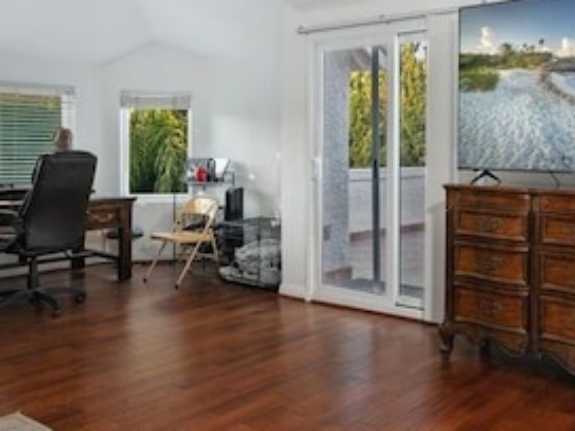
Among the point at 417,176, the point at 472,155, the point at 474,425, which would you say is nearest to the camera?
the point at 474,425

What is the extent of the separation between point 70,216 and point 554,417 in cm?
405

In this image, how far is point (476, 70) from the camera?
3.56m

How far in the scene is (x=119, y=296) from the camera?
562 cm

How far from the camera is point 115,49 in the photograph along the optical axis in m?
6.87

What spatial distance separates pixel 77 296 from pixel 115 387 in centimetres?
212

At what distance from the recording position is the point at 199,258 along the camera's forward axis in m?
6.87

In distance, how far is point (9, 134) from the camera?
22.2 ft

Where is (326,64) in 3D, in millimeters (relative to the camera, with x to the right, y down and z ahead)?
(338, -1254, 4937)

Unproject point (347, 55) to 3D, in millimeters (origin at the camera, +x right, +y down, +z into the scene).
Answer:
(498, -1297, 4797)

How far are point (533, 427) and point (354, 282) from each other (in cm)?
241

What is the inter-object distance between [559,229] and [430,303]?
1.45 meters

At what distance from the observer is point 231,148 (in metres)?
6.94

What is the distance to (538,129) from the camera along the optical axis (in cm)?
329

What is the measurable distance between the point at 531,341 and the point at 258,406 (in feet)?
4.70

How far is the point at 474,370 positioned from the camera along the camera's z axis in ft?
11.0

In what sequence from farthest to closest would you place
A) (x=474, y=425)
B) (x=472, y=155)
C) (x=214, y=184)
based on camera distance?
1. (x=214, y=184)
2. (x=472, y=155)
3. (x=474, y=425)

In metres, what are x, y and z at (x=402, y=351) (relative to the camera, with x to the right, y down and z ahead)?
(0.73, 0.83, 3.74)

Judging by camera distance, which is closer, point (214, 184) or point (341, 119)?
point (341, 119)

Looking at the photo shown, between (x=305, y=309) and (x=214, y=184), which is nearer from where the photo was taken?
(x=305, y=309)

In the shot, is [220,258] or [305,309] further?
[220,258]

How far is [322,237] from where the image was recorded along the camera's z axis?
16.7 feet

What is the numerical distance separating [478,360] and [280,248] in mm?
2514
